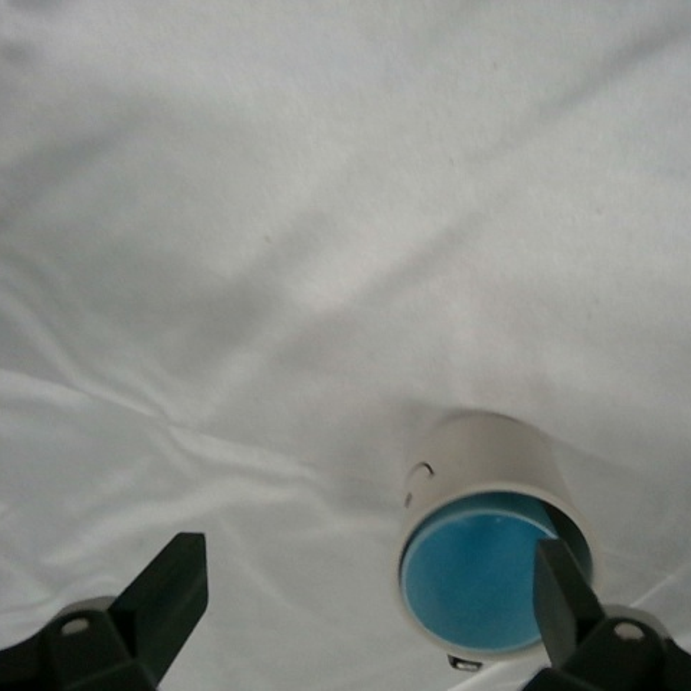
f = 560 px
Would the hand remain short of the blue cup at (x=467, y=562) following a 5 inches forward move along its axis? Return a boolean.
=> False
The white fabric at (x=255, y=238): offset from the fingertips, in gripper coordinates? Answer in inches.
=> left by 2.7 / up by 4.3 / forward by 5.5
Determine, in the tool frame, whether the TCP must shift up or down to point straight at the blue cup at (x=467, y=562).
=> down
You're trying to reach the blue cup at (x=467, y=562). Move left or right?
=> right
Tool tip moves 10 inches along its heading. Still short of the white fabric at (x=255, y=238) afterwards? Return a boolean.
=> False
